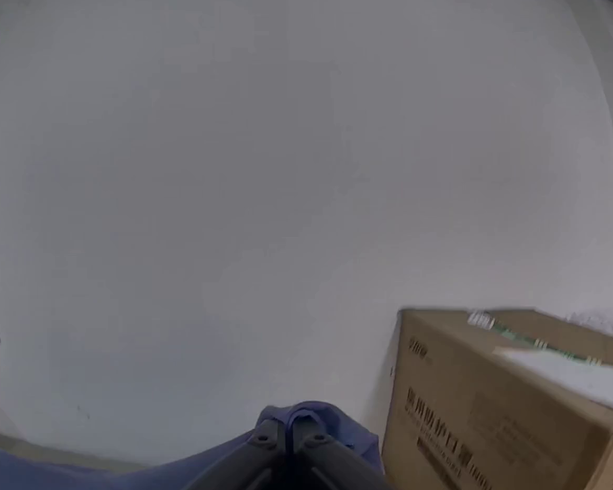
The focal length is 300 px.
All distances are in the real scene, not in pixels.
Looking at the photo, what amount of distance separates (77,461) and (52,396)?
22.5 cm

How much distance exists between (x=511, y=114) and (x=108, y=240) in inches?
50.15

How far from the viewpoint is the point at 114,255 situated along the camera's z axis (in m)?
0.636

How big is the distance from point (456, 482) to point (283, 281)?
0.582 m

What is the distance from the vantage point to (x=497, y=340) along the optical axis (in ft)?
1.629

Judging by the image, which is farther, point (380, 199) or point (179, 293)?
point (380, 199)

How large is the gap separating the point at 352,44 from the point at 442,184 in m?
0.462

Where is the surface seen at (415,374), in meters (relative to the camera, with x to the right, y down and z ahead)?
(0.270, 0.302, 0.642)

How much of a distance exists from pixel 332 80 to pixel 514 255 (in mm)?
744

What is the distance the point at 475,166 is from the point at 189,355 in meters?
0.949

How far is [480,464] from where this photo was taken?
350 mm

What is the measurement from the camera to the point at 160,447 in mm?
645

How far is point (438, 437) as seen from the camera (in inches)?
19.29

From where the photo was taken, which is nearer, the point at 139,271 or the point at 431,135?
the point at 139,271

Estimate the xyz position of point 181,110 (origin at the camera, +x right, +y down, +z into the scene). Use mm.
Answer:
(-301, -348, 662)

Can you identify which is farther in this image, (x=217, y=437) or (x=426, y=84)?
(x=426, y=84)

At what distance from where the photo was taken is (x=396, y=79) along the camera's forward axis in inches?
29.39

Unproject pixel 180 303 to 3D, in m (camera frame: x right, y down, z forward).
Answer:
(-0.305, 0.135, 0.663)

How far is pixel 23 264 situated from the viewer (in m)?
0.585

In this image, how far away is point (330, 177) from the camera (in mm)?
718

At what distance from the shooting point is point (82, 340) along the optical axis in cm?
61.6
